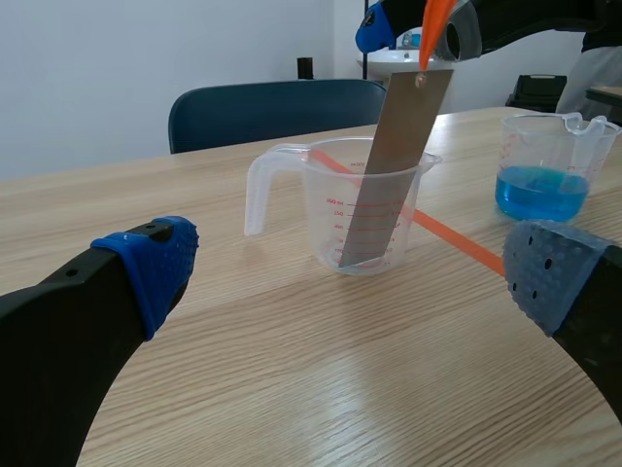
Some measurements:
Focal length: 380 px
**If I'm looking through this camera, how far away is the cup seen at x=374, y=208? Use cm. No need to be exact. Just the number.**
25

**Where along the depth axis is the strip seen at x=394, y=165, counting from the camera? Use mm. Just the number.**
241

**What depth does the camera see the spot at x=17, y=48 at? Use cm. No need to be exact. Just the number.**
104

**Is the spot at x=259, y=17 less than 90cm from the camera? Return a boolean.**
false

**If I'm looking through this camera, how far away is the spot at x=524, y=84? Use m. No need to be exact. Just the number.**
2.20

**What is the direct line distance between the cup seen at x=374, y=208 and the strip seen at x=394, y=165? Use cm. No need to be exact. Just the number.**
3

